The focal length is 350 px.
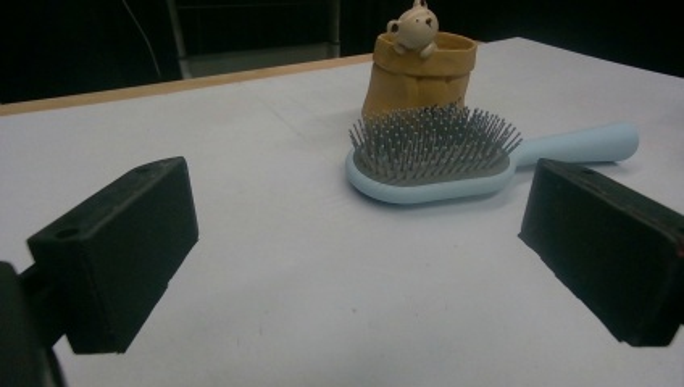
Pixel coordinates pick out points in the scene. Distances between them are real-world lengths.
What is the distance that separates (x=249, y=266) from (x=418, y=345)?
0.091 m

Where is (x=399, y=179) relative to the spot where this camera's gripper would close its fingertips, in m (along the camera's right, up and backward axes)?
(0.030, 0.004, -0.109)

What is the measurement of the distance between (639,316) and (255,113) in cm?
32.1

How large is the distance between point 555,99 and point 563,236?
38.2 centimetres

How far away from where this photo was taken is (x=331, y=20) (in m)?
1.737

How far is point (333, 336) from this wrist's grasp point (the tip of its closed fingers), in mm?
79

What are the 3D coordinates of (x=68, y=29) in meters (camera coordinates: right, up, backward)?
(-0.979, 0.587, -1.241)

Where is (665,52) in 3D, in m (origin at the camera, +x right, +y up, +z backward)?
(0.932, 0.410, -1.007)

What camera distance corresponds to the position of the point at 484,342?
15.0 centimetres

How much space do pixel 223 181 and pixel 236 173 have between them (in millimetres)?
12

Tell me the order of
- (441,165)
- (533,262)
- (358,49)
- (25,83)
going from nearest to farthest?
1. (533,262)
2. (441,165)
3. (25,83)
4. (358,49)

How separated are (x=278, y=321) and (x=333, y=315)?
2.5cm

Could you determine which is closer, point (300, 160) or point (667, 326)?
point (667, 326)

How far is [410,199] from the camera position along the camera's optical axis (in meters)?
0.218

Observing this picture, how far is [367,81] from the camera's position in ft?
1.380

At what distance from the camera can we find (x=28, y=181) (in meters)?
0.233

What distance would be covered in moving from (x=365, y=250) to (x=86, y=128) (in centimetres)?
27.2

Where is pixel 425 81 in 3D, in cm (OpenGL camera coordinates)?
(5.9, 8.1, -25.1)

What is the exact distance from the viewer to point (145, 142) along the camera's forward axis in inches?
11.13

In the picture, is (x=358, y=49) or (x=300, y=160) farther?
(x=358, y=49)

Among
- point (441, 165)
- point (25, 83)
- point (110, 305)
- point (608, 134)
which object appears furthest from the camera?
point (25, 83)

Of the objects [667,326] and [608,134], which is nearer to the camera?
[667,326]

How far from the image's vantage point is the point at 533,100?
0.386 meters

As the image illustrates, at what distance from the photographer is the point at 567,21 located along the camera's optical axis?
1.213 m

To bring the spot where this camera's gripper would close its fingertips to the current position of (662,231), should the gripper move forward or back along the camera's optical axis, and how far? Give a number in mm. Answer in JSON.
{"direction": "back", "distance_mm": 48}

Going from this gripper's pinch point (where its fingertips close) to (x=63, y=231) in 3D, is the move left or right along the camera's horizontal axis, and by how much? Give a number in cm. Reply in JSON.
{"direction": "left", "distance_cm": 5.1}

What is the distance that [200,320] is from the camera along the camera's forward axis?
15.4cm
